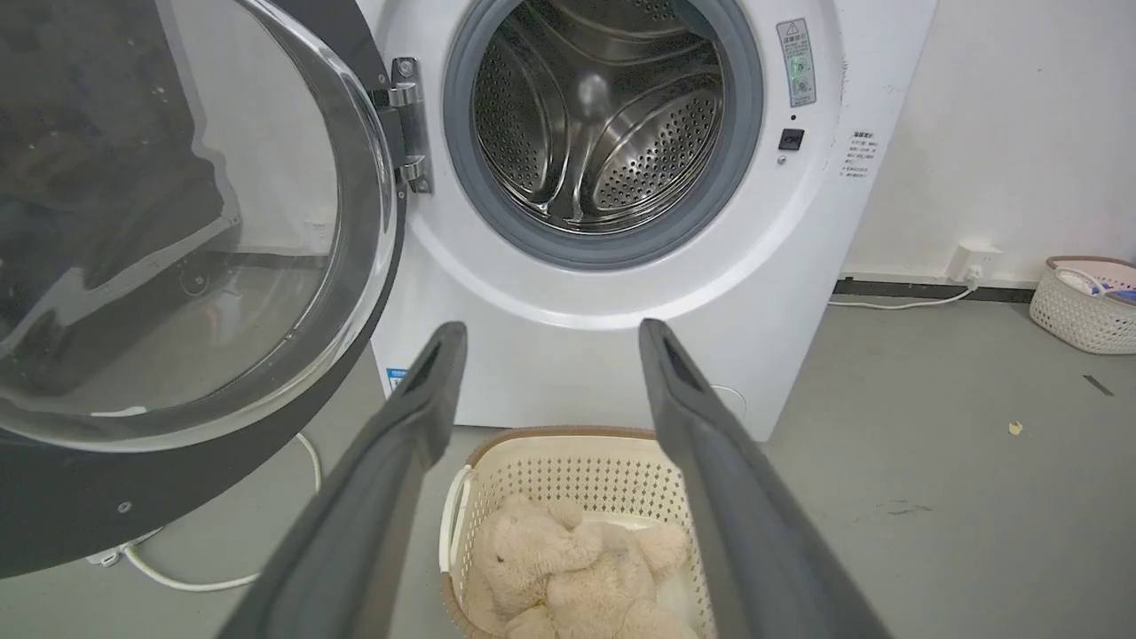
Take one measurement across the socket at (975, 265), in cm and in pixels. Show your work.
True size ≈ 10.5 cm
Edges: (954, 255), (992, 274)
Apparent size = √((992 - 954)² + (274 - 255)²) = 42 px
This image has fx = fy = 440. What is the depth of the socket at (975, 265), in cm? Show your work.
Distance from the camera = focal length · true size / apparent size = 440 · 10.5 / 42 = 110.0 cm
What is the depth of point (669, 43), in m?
0.674
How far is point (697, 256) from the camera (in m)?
0.531
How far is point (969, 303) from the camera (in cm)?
108.4
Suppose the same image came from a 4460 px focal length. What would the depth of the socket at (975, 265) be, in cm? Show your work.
Distance from the camera = focal length · true size / apparent size = 4460 · 10.5 / 42 = 1115.0 cm
